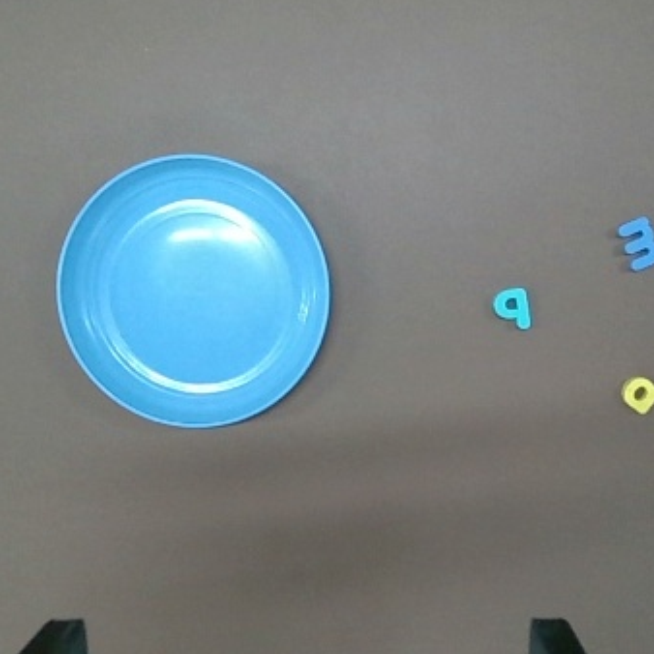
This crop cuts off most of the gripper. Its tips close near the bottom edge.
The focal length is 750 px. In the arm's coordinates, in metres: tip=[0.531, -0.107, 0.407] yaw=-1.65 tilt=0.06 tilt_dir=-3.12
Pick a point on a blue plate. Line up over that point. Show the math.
Blue plate: pixel (194, 291)
Spot straight below the gripper: (341, 356)
Error right in the image: about -0.108 m
Error up in the image: about 0.052 m
Image right, in the arm's axes = (cos(yaw), sin(yaw)) = (cos(-1.65), sin(-1.65)) = (-0.079, -0.997)
Image up, in the arm's axes = (-sin(yaw), cos(yaw)) = (0.997, -0.079)
Move = error right * image right + error up * image up = -0.108 * (-0.079, -0.997) + 0.052 * (0.997, -0.079) = (0.060, 0.104) m
Goal = tip + move = (0.531, -0.107) + (0.060, 0.104) = (0.591, -0.003) m
Length of the move = sqrt(0.060^2 + 0.104^2) = 0.120 m
Lined up before the move (within 0.02 m)? 0.120 >= 0.02, so no
